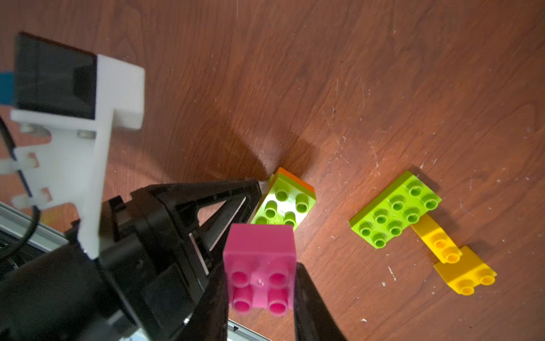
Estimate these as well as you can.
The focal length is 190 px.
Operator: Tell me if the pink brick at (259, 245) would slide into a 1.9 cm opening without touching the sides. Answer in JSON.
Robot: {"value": false}
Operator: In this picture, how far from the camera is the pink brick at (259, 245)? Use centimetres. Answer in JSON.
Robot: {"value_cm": 8.2}
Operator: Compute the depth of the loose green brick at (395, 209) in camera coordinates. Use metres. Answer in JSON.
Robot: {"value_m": 0.153}
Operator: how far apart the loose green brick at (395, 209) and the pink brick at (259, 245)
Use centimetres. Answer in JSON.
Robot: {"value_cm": 12.9}
